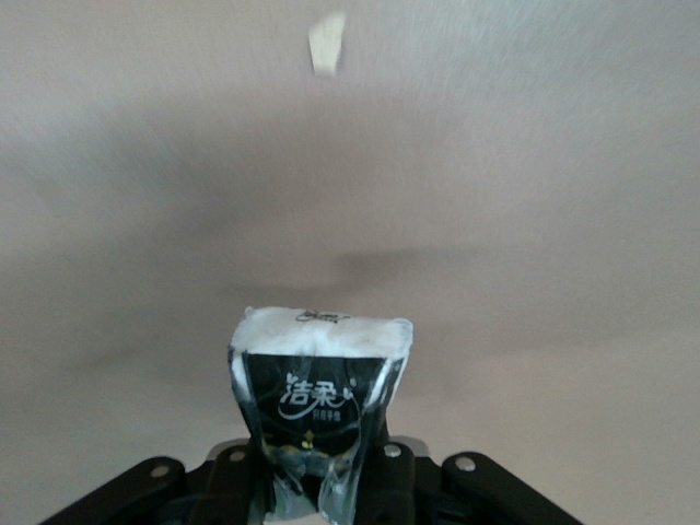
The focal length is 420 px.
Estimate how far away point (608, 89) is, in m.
0.15
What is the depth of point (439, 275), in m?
0.18
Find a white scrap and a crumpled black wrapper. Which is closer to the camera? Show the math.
White scrap: at (327, 42), depth ≈ 14.3 cm
Crumpled black wrapper: at (317, 383), depth ≈ 10.3 cm
Depths: 10.3 < 14.3
Closer: crumpled black wrapper
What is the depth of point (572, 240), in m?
0.17
